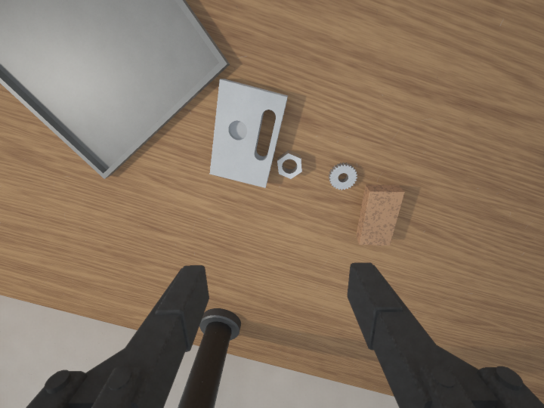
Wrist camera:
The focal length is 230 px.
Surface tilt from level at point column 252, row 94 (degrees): 0
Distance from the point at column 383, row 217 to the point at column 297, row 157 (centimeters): 15.2
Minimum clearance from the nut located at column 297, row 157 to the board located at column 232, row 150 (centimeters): 0.7
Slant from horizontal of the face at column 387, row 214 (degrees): 0
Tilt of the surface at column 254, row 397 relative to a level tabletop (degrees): 90
